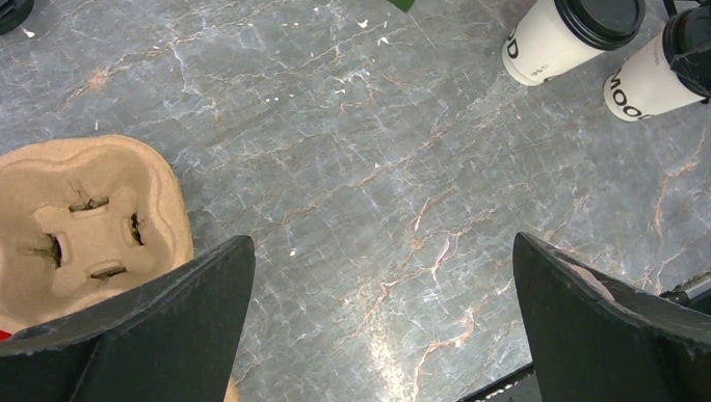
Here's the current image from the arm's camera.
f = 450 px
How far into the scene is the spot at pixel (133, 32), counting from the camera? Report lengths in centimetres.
About 36.9 centimetres from the camera.
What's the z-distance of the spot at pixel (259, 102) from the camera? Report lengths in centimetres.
I'd estimate 38.5 centimetres.
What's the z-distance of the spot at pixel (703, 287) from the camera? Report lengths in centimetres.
Maybe 47.3 centimetres.
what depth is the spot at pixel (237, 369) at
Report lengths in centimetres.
It's about 33.7 centimetres away.
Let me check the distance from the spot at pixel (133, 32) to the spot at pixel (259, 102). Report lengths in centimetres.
About 11.1 centimetres.
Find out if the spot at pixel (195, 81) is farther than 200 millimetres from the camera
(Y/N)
Y
